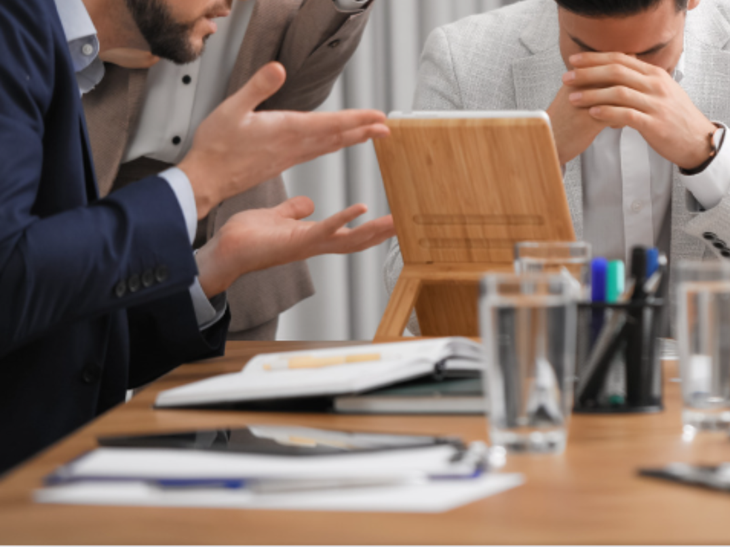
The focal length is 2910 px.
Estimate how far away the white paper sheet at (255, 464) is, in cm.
219.6
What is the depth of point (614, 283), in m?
2.378
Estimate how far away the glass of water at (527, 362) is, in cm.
222.8
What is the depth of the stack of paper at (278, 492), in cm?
215.9
